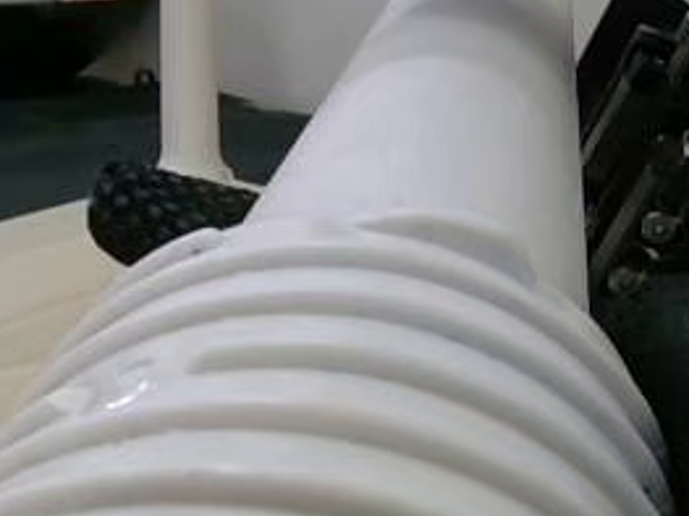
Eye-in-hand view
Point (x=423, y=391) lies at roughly 3.0 inches from the camera.
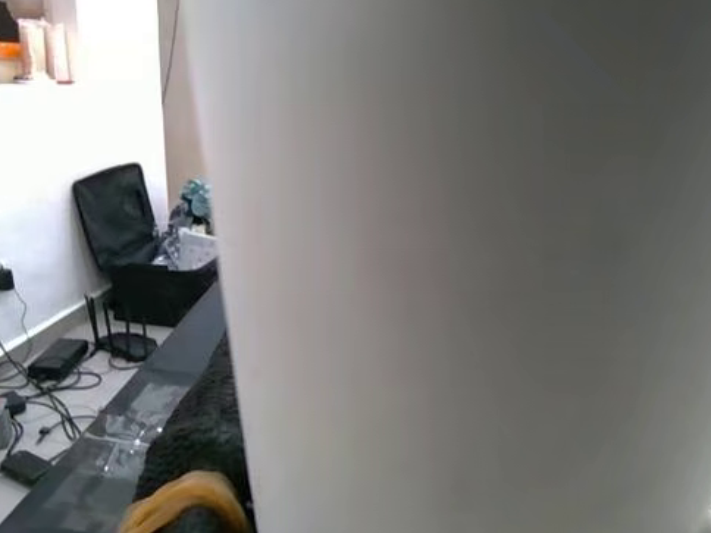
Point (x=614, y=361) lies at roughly 2.2 inches from the camera.
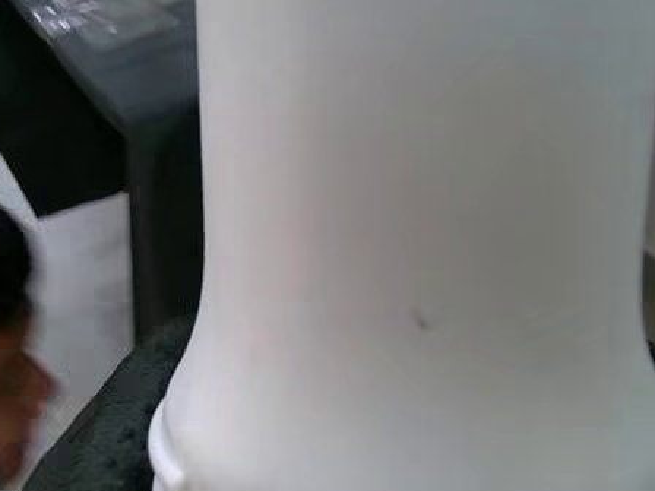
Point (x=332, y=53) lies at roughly 2.6 inches from the camera.
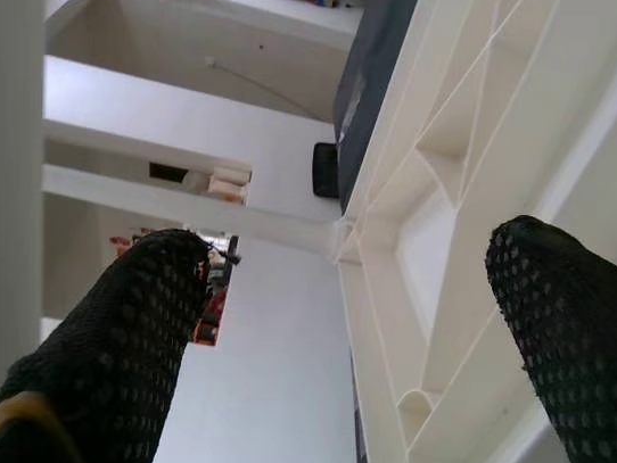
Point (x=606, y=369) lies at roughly 2.5 inches from the camera.
